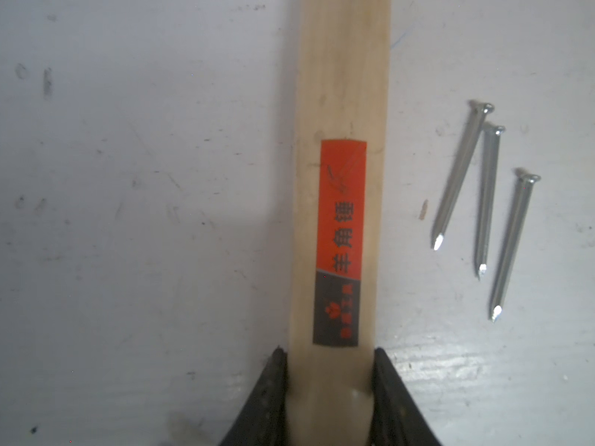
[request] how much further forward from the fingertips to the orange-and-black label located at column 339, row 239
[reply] 0.9 centimetres
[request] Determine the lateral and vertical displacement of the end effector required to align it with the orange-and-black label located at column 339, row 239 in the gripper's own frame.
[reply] 0.4 centimetres right / 4.5 centimetres up
